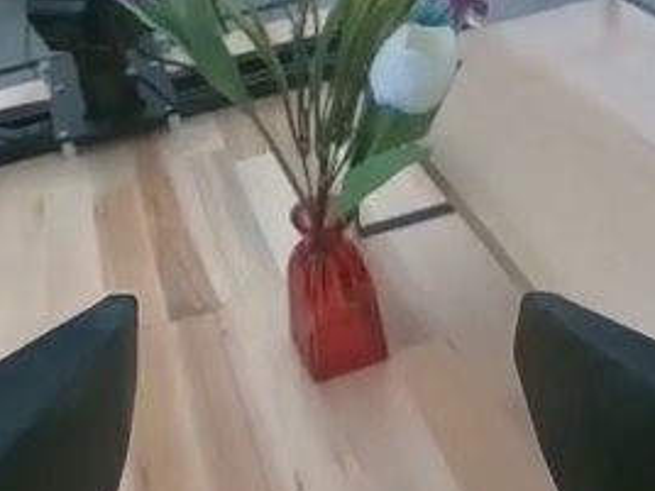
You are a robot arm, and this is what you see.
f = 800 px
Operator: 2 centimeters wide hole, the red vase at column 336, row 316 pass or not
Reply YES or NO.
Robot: NO
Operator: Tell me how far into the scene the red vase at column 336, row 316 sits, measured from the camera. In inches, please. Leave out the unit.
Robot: 19.1
